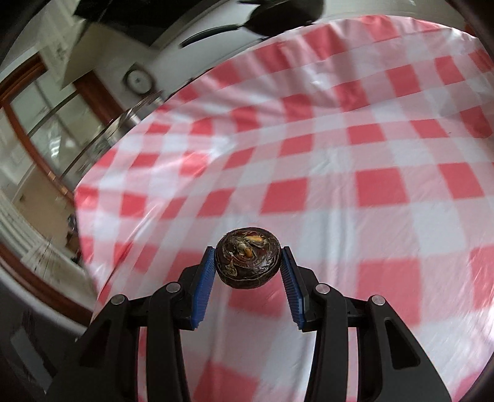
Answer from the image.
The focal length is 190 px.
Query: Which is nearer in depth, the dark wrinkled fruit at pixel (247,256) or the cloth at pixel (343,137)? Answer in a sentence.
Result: Depth-wise, of the dark wrinkled fruit at pixel (247,256) and the cloth at pixel (343,137), the nearer is the dark wrinkled fruit.
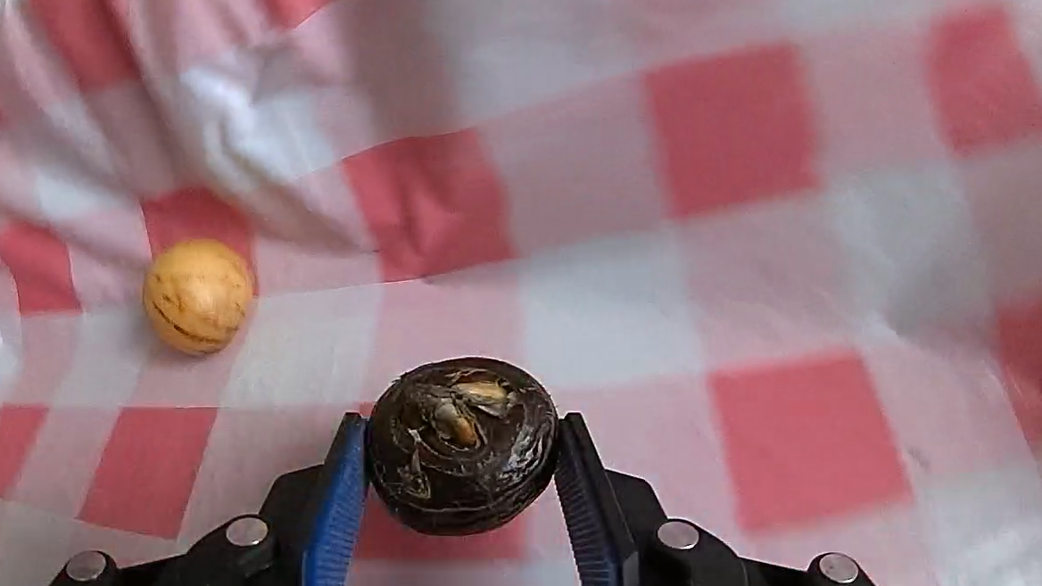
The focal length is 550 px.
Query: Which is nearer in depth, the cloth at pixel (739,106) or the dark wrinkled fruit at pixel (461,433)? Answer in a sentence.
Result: Depth-wise, of the cloth at pixel (739,106) and the dark wrinkled fruit at pixel (461,433), the nearer is the dark wrinkled fruit.
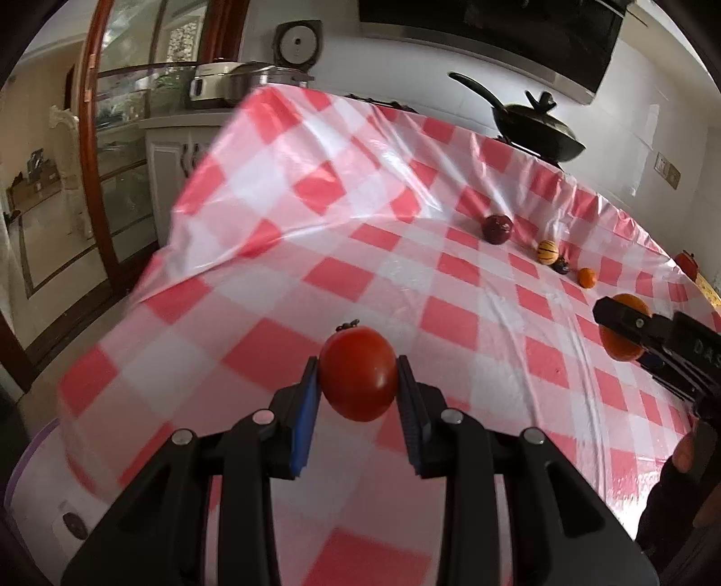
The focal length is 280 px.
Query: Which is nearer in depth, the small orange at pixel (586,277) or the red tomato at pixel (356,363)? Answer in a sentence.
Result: Depth-wise, of the small orange at pixel (586,277) and the red tomato at pixel (356,363), the nearer is the red tomato.
